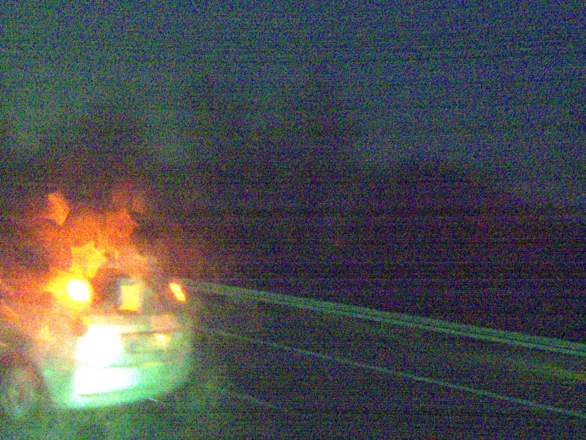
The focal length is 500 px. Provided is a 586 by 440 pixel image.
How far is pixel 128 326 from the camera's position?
318 cm

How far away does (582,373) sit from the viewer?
11.4m

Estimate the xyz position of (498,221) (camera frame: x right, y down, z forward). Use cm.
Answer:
(718, 7, 1817)

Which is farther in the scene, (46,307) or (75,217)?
(75,217)

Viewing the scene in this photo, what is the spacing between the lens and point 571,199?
2030 centimetres

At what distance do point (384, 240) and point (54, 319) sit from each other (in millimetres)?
17116

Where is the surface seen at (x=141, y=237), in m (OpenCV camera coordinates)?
(-7.44, 0.80, 23.75)

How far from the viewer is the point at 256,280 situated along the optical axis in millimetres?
22748

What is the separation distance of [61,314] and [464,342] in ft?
42.4

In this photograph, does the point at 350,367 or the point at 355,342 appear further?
the point at 355,342

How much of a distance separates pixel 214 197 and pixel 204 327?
19466 millimetres

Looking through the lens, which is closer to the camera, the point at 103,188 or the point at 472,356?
the point at 472,356

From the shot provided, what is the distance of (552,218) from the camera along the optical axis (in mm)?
19994

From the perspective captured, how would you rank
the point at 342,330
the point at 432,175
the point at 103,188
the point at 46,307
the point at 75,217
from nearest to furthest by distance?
1. the point at 46,307
2. the point at 342,330
3. the point at 432,175
4. the point at 75,217
5. the point at 103,188

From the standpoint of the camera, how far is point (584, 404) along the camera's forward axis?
8.37 m

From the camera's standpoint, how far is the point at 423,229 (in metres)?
18.0

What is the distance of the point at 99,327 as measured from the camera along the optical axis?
3.32m

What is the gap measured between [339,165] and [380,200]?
223 centimetres

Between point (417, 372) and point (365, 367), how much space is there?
98 cm

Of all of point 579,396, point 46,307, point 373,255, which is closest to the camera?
point 46,307

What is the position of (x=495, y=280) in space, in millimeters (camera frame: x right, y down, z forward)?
(6813, 2013, 17334)

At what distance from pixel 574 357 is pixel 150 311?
12.4 metres

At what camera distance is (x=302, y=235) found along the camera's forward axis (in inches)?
860
